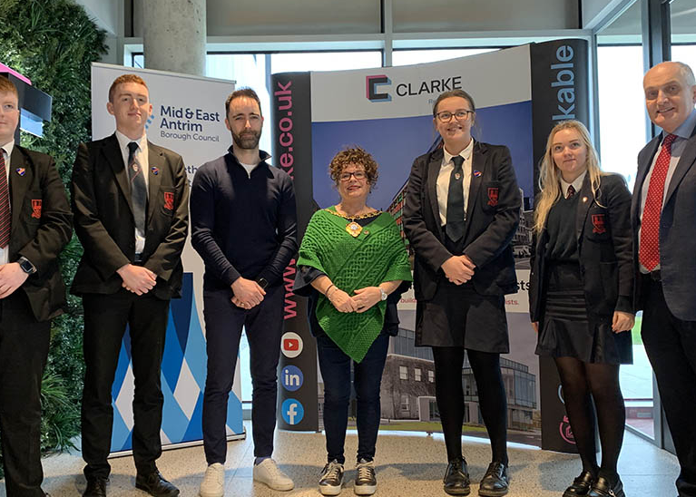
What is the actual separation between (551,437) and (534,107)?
6.01ft

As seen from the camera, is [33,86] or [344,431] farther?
[33,86]

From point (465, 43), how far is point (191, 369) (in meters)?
3.09

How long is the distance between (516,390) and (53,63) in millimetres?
3283

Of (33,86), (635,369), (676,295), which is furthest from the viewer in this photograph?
(635,369)

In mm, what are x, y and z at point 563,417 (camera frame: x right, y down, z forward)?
(1172, 924, 3613)

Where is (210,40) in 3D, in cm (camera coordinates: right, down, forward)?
(-101, -153, 484)

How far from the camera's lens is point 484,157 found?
298cm

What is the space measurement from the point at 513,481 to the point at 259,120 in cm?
208

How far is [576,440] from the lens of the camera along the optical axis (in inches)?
110

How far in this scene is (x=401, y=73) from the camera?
4.06 metres

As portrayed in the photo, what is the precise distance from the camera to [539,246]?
9.32 ft

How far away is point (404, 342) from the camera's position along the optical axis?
13.3 feet

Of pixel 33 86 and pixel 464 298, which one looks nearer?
pixel 464 298

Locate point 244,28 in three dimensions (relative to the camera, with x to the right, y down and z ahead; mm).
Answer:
(-773, -1642, 4923)

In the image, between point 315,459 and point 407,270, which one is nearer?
point 407,270

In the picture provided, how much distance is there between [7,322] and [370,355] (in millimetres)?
1468

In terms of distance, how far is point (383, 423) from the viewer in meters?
4.05

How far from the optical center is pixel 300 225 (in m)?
4.05

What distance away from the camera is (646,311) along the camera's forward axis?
8.61ft

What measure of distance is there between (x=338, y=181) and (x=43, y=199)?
124 centimetres

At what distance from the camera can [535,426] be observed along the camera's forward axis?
371 cm

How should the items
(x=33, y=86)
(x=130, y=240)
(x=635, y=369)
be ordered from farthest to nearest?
(x=635, y=369) → (x=33, y=86) → (x=130, y=240)
